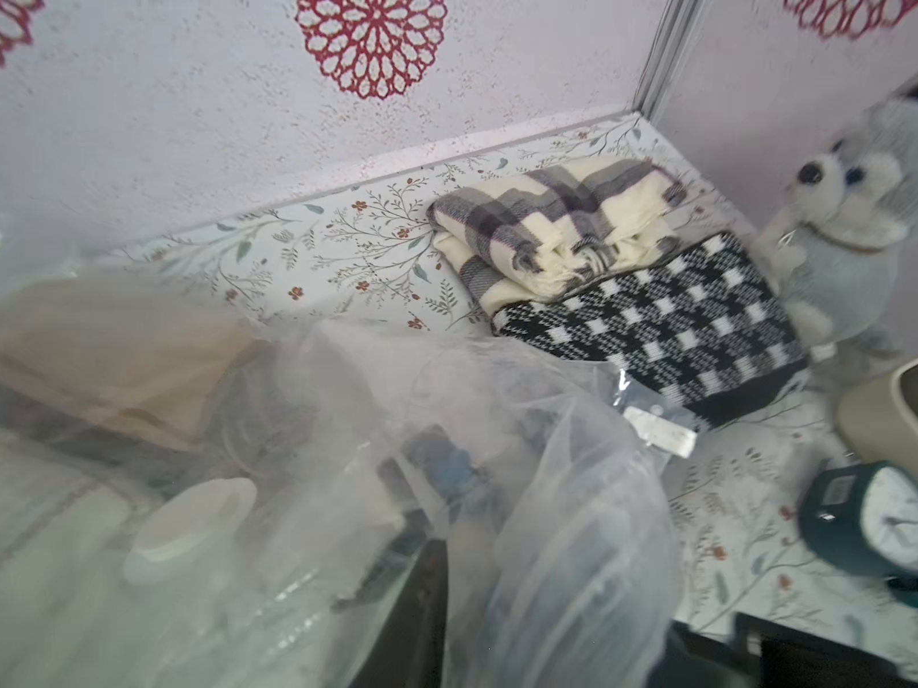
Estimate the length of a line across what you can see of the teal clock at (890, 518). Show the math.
True size ≈ 8.9 cm
Opposite edges: (860, 575), (912, 479)
Size in pixels = sqrt((912 - 860)^2 + (575 - 479)^2) = 109 px
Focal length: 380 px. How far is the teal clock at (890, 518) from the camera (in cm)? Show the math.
Distance from the camera = focal length * true size / size in pixels = 380 * 8.9 / 109 = 31.0 cm
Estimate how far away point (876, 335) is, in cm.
42.1
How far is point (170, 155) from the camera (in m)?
0.426
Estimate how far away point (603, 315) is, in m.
0.383
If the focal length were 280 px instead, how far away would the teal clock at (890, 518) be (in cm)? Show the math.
Distance from the camera = focal length * true size / size in pixels = 280 * 8.9 / 109 = 22.9 cm
